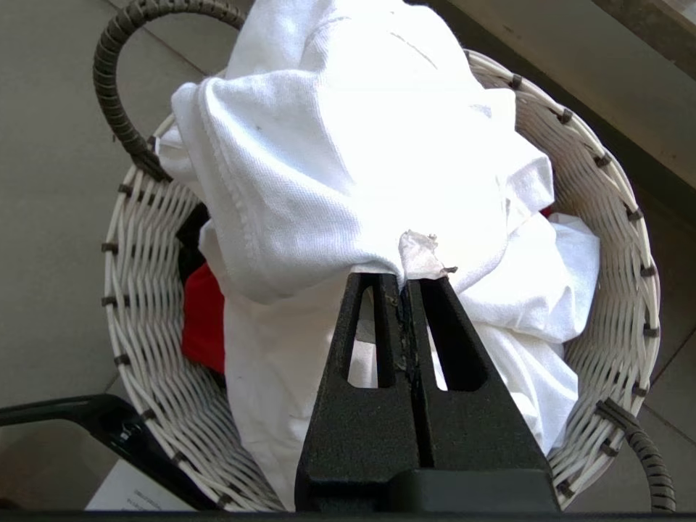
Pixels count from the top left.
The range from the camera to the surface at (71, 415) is four hundred twenty-seven millimetres.
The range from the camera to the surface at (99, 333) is six hundred eighty-two millimetres.
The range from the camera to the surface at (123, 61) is six hundred seventy-six millimetres.
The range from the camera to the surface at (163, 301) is three hundred eighty-eight millimetres.
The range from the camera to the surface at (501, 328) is two hundred seventy-nine millimetres.
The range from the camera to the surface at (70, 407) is four hundred thirty-six millimetres.
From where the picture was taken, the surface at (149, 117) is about six hundred seventy-seven millimetres away.
